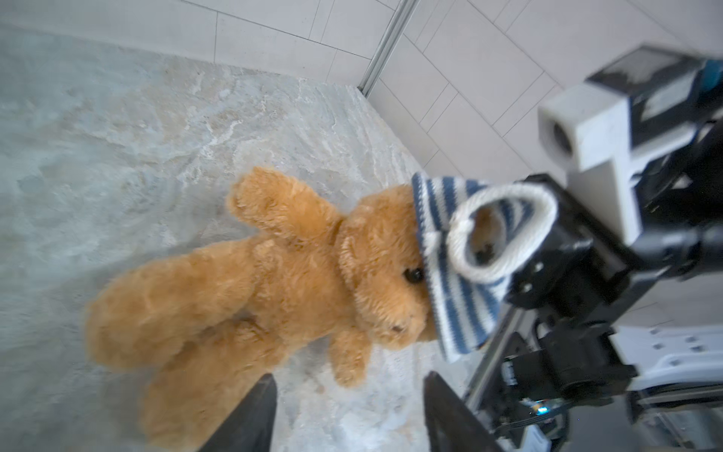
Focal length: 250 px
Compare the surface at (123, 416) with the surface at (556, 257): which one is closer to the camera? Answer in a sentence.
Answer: Between the surface at (556, 257) and the surface at (123, 416), the nearer to the camera turns out to be the surface at (556, 257).
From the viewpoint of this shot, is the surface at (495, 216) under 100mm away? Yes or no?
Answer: no
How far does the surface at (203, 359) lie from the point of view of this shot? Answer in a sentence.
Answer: The estimated depth of the surface at (203, 359) from the camera is 172mm.
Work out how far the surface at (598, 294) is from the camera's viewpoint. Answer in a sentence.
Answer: The distance from the camera to the surface at (598, 294) is 158mm.
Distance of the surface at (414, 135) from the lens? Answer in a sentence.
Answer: The depth at the surface at (414, 135) is 770mm.
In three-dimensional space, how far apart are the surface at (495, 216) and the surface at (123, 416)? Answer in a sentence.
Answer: From the surface at (495, 216) to the surface at (123, 416) it is 304mm.
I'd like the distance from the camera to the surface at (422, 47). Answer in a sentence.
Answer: The range from the camera to the surface at (422, 47) is 685mm.
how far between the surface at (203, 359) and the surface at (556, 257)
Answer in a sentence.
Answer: The direct distance between the surface at (203, 359) and the surface at (556, 257) works out to 241mm.
